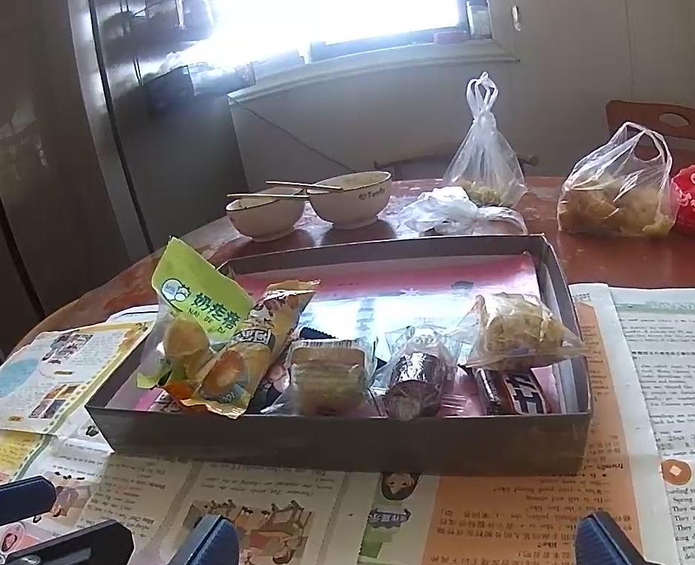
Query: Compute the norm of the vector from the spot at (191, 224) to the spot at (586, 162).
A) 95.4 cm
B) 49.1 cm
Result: A
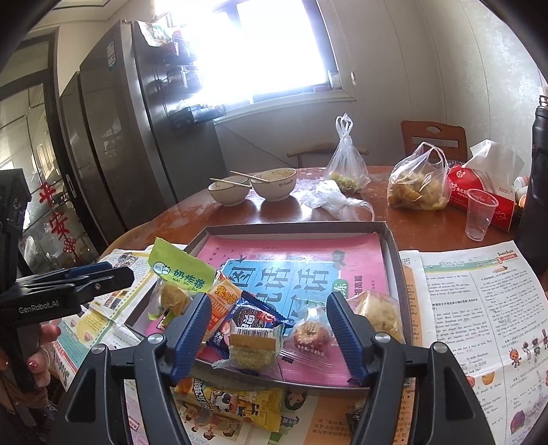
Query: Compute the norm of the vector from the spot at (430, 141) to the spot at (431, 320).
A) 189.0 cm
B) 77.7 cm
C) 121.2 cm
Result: C
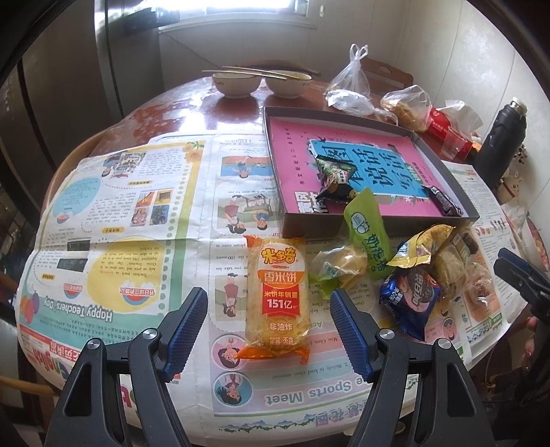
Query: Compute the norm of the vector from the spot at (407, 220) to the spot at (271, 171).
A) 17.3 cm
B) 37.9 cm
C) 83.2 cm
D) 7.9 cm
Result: A
